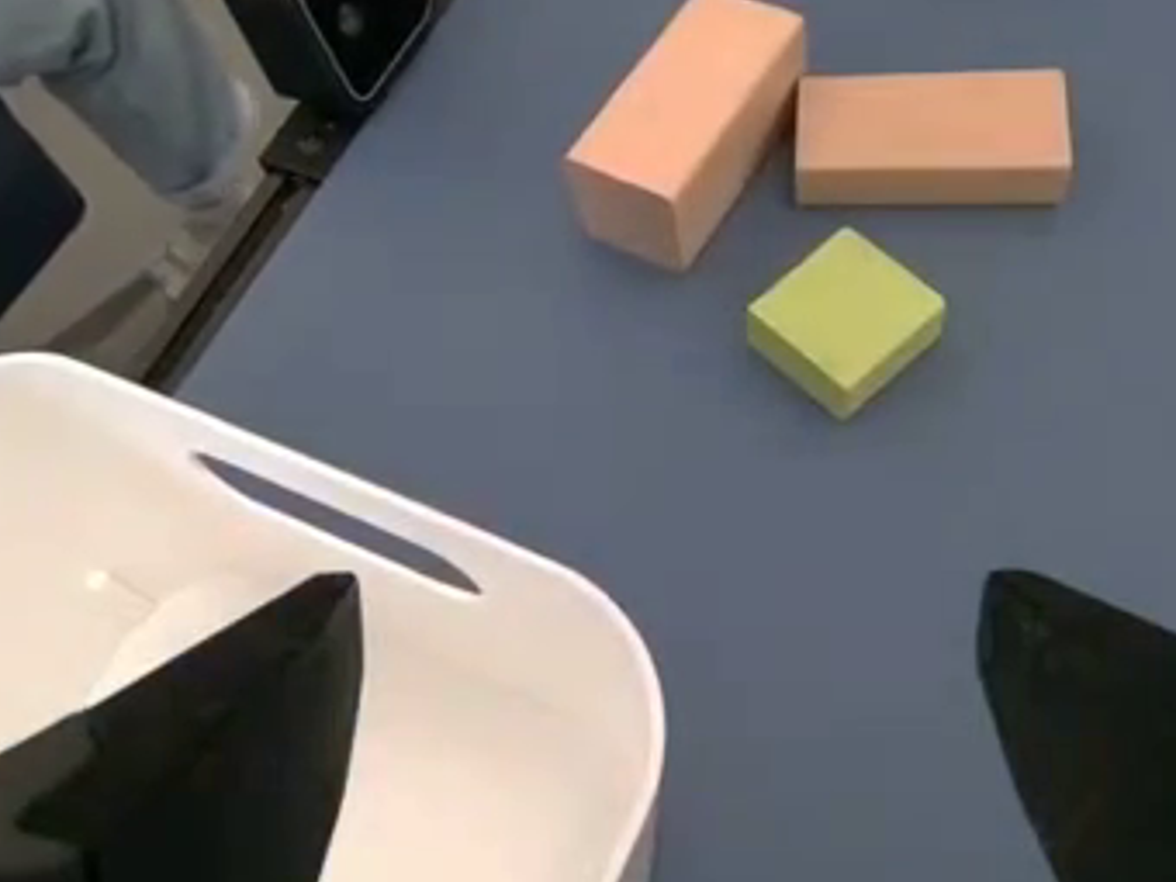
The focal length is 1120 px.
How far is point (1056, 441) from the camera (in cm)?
22.9
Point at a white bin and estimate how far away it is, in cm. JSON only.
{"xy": [451, 724], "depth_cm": 22.2}
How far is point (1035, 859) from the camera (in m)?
0.194
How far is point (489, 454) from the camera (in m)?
0.252
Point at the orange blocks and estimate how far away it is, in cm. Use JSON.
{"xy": [821, 115], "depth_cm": 26.0}
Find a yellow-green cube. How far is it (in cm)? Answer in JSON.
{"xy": [845, 319], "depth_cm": 23.4}
